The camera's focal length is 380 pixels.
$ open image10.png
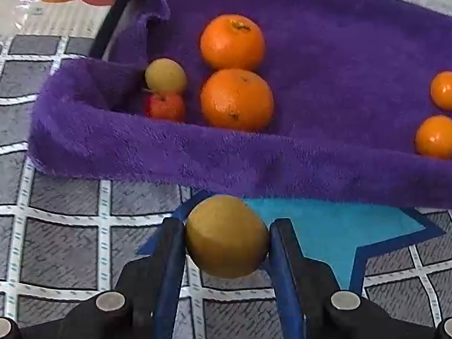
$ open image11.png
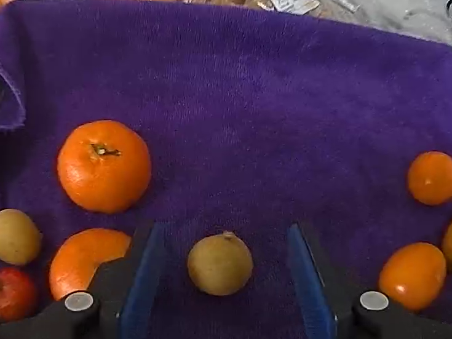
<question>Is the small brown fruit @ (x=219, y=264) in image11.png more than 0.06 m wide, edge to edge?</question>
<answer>No.</answer>
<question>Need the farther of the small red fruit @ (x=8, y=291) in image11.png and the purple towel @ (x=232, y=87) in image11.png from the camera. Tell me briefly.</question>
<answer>The purple towel, by depth.</answer>
